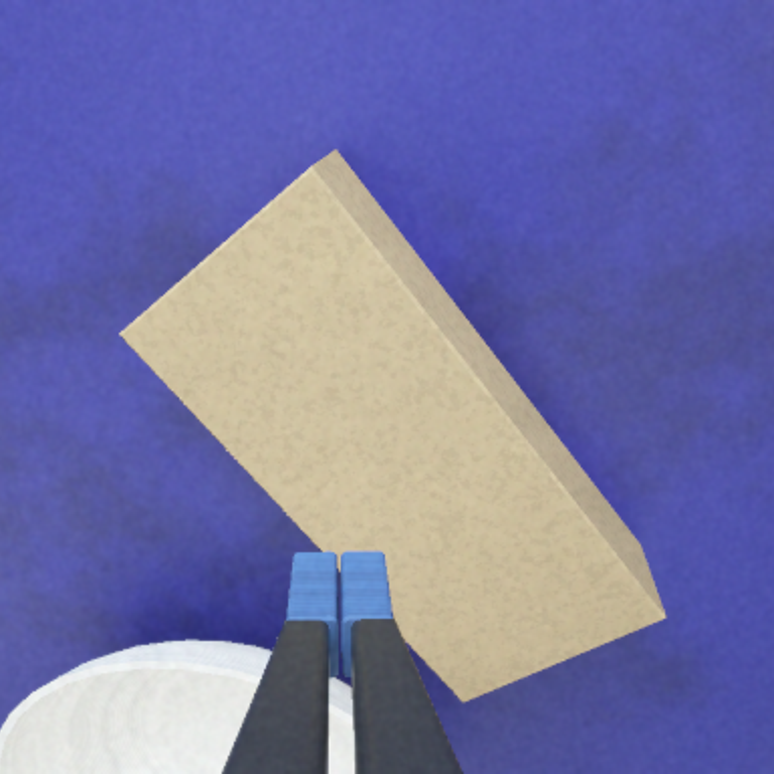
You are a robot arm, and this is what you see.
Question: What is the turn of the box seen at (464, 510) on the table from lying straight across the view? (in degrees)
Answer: 52 degrees

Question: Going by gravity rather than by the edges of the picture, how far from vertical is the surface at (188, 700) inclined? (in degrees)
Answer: 90 degrees

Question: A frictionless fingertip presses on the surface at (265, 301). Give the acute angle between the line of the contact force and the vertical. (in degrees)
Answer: 0 degrees

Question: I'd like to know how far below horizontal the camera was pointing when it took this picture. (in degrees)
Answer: 64 degrees

